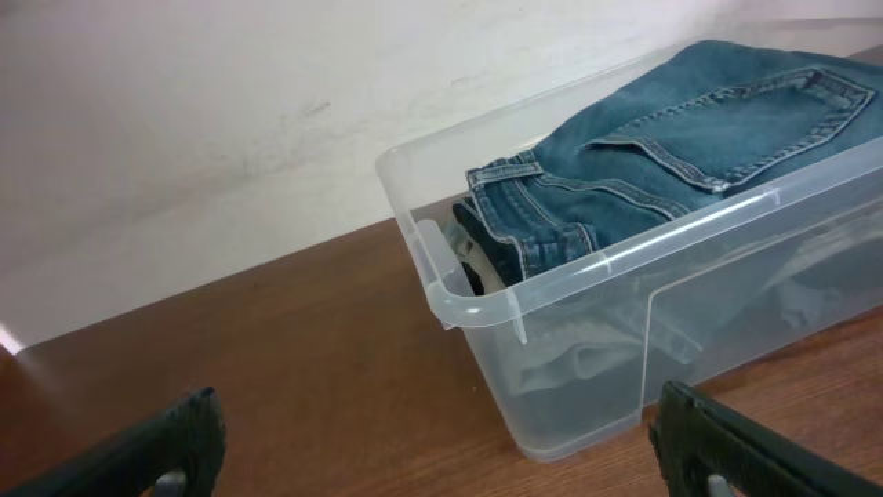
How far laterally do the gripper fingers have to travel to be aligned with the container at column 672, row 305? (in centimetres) It's 11.6cm to the right.
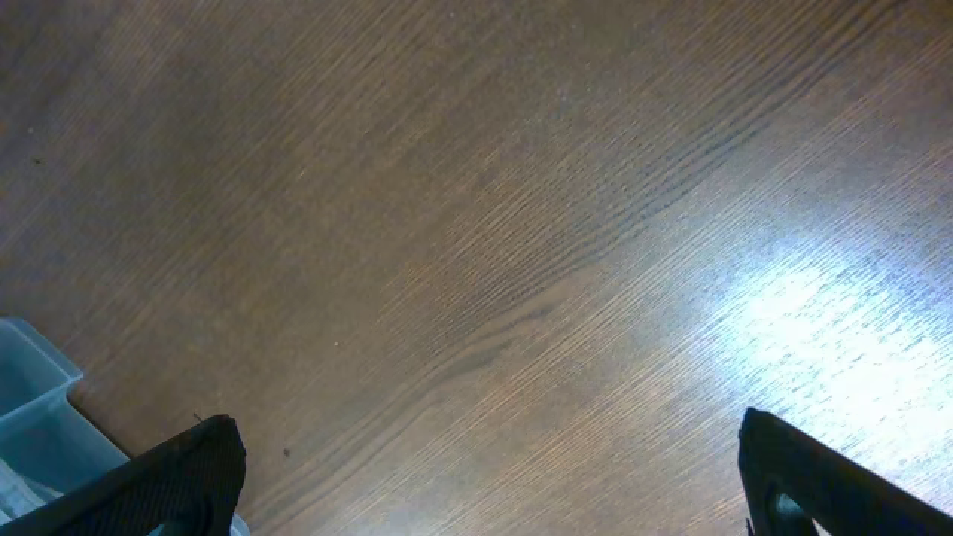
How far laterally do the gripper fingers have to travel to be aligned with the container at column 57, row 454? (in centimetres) It's 29.2cm to the left.
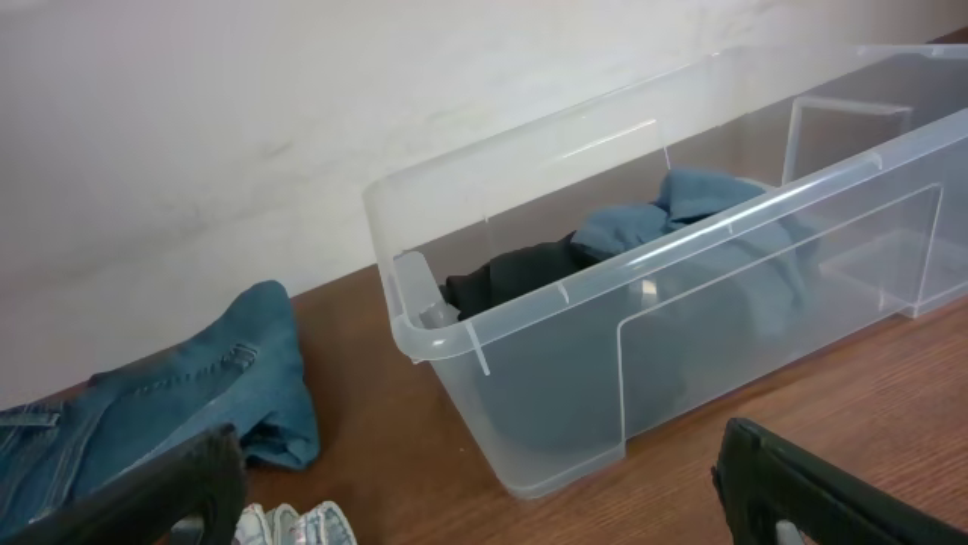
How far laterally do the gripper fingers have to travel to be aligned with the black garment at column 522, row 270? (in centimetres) It's 2.9cm to the right.
